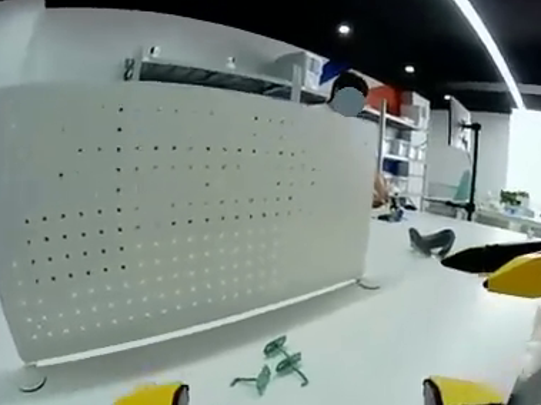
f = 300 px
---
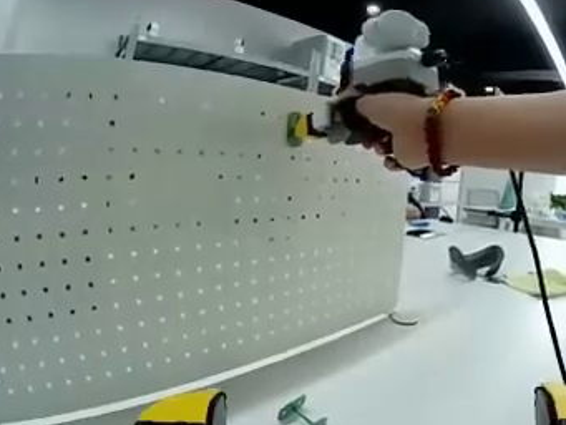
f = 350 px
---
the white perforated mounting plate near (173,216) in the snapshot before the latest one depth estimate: 16 in.
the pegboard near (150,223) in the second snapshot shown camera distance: 14 in.
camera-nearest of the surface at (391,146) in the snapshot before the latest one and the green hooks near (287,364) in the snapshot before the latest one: The green hooks near (287,364) in the snapshot before the latest one.
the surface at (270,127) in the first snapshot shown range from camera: 19 in.
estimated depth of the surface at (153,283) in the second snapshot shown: 14 in.
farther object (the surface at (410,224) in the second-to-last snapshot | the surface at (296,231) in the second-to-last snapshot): The surface at (410,224) in the second-to-last snapshot.
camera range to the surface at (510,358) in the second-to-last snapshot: 13 in.
